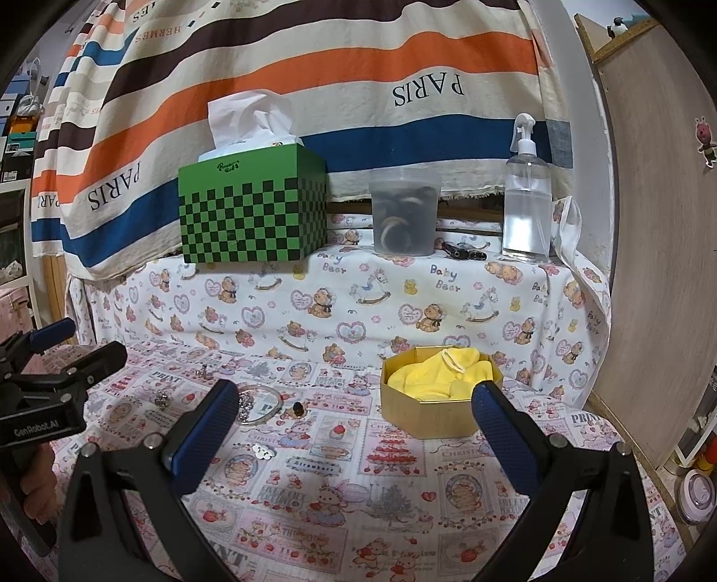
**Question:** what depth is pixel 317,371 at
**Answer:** Somewhere near 33.1 cm.

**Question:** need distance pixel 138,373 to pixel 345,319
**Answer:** roughly 30.2 cm

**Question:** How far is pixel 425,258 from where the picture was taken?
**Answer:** Estimated at 30.0 cm.

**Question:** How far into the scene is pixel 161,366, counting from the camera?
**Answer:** Around 30.7 cm.

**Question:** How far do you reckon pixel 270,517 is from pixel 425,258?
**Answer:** Around 28.8 cm, point to point.

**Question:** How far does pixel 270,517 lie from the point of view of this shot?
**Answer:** 13.6 cm.

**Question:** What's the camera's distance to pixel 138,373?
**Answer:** The depth is 28.1 cm.

